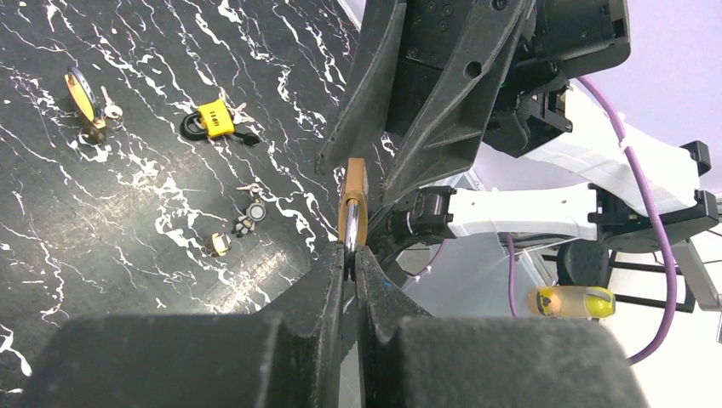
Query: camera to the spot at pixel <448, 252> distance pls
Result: 76.4 cm.
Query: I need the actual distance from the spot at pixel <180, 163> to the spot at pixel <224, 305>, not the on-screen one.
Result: 20.2 cm.
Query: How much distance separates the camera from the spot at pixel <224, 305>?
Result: 49.4 cm.
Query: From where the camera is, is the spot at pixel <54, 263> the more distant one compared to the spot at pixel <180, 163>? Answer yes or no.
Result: No.
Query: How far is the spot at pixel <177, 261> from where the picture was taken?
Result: 47.2 cm.
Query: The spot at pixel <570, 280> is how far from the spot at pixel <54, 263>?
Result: 152.8 cm.
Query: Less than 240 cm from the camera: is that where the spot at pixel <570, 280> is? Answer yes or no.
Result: Yes.
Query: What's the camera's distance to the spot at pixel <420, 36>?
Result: 20.7 cm.
